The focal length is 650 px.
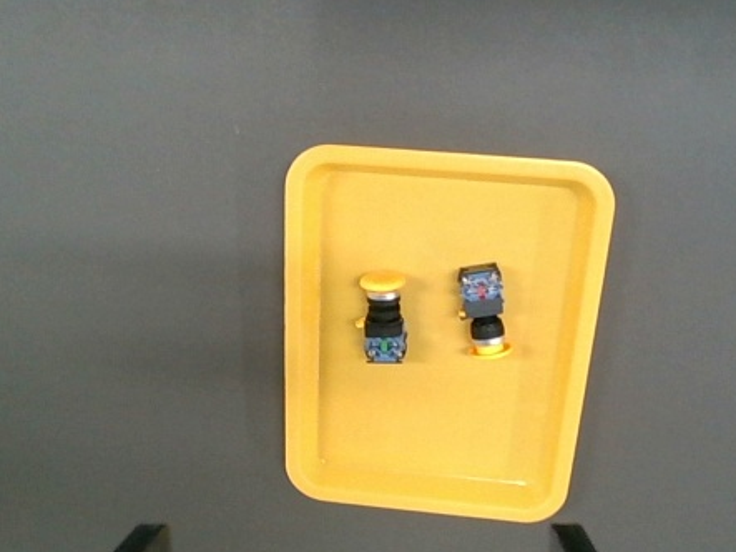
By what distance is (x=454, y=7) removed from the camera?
1.682ft

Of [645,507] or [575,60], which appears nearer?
[575,60]

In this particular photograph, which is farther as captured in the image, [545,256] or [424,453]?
[424,453]

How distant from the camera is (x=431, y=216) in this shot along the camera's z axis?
55.4 cm

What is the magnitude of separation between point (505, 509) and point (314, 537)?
0.205m

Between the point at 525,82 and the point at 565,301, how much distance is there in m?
0.186

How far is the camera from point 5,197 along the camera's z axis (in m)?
0.608

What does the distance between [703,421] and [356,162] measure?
0.389 metres

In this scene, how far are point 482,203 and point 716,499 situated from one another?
36.3 cm

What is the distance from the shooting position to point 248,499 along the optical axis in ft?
2.156

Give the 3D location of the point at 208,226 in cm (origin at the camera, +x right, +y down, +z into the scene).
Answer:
(-14.3, -4.3, 58.8)

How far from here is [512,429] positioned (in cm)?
59.3

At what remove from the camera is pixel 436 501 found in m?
0.600

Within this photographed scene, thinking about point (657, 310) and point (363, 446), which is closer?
point (657, 310)

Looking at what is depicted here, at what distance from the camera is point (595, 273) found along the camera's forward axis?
0.523 m

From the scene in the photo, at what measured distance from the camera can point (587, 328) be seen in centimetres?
53.5

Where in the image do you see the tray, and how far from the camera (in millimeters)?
(434, 436), 607 millimeters

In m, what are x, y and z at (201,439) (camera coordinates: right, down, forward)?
(-0.168, 0.166, 0.646)
